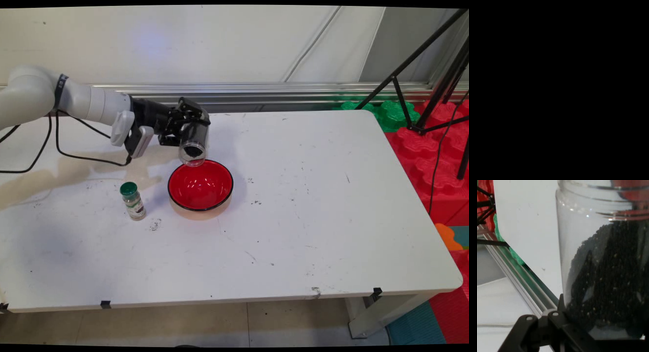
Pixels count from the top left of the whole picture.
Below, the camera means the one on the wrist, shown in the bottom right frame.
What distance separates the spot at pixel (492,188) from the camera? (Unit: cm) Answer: 83.8 centimetres
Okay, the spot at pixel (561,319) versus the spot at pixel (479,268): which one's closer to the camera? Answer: the spot at pixel (561,319)
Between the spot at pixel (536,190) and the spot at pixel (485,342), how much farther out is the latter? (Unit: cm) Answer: 20.0 centimetres
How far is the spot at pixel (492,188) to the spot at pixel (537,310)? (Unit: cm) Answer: 51.0 centimetres
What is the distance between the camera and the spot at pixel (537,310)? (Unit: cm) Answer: 65.5 centimetres
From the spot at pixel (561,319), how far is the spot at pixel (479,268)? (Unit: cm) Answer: 85.6 centimetres
